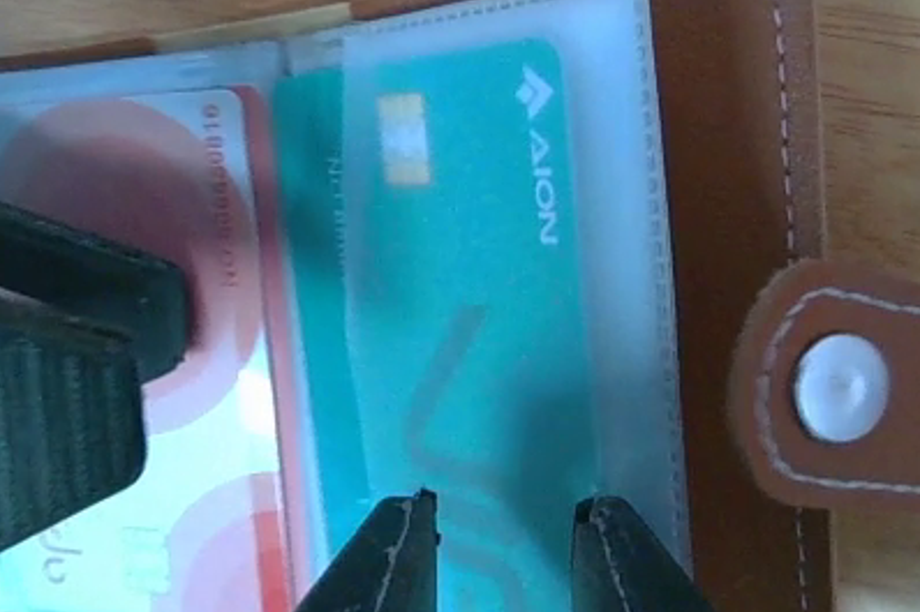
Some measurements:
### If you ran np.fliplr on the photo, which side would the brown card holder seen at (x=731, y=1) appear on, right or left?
Left

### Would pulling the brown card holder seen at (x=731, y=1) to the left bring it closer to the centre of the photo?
Yes

